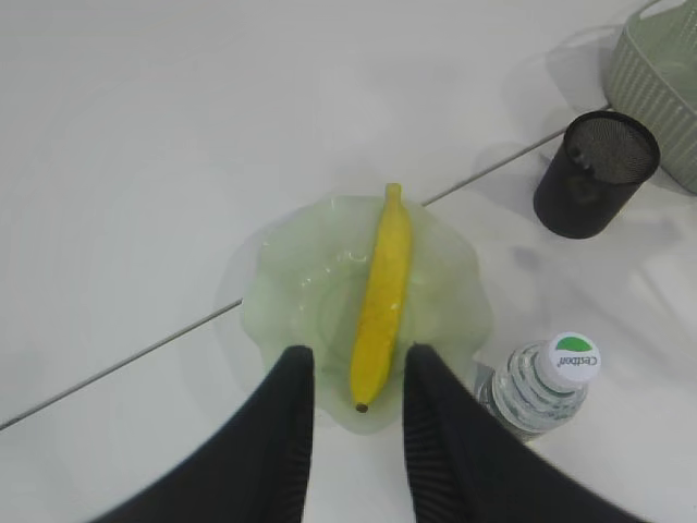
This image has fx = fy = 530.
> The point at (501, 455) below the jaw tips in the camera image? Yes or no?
Yes.
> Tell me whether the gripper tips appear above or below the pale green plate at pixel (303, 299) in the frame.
Below.
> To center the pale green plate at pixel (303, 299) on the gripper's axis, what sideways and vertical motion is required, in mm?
Left: 50 millimetres / down: 167 millimetres.
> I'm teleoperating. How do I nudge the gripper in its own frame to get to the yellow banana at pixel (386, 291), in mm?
Right: 30 millimetres / down: 147 millimetres / forward: 346 millimetres.
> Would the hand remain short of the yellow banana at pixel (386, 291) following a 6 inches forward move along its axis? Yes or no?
Yes.
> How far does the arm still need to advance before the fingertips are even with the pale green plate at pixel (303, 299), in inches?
14.5 inches.
